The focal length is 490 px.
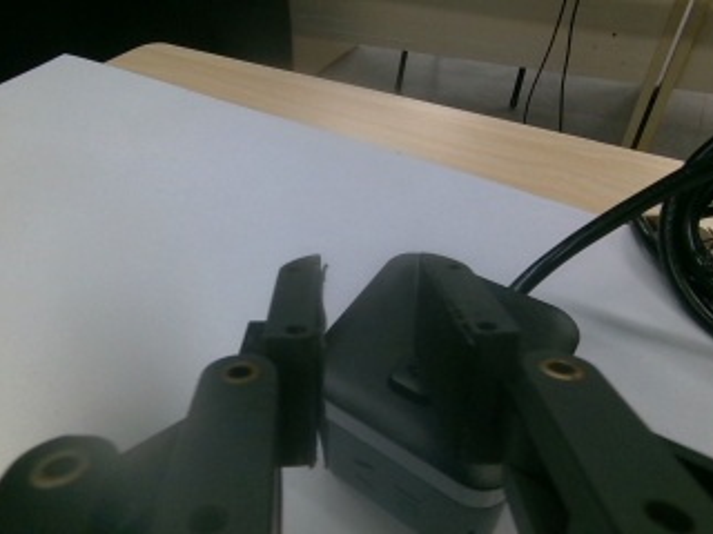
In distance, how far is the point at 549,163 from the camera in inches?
12.40

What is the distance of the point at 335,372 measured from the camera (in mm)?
128

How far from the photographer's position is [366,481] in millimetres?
145

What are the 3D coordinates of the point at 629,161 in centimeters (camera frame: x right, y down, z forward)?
(17.0, -6.6, 31.2)

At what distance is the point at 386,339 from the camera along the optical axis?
0.439 ft

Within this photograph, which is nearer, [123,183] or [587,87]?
[123,183]

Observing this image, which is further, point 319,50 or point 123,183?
point 319,50

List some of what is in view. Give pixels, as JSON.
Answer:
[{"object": "black box", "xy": [435, 368]}]

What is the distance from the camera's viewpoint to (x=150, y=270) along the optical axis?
24.1cm

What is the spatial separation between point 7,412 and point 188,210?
135 mm

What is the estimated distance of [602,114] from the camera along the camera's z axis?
4.497 feet

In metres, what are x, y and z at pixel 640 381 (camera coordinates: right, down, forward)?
(0.105, 0.043, 0.185)

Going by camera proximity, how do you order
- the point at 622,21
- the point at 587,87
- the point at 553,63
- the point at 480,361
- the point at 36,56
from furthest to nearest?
1. the point at 587,87
2. the point at 553,63
3. the point at 622,21
4. the point at 36,56
5. the point at 480,361

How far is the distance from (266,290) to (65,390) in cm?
9.5

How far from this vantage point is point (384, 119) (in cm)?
37.1

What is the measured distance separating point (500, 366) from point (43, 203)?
31.0 centimetres

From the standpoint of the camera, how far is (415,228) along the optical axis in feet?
0.824

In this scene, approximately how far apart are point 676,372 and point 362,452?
0.130 meters
